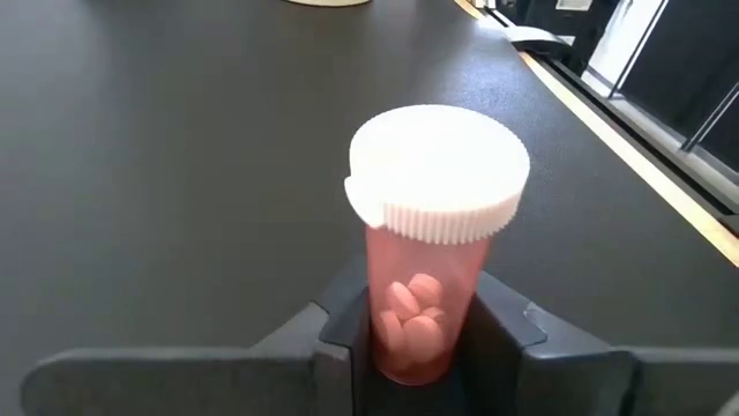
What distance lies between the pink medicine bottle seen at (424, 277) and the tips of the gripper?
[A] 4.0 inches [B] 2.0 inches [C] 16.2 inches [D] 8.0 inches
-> [B] 2.0 inches
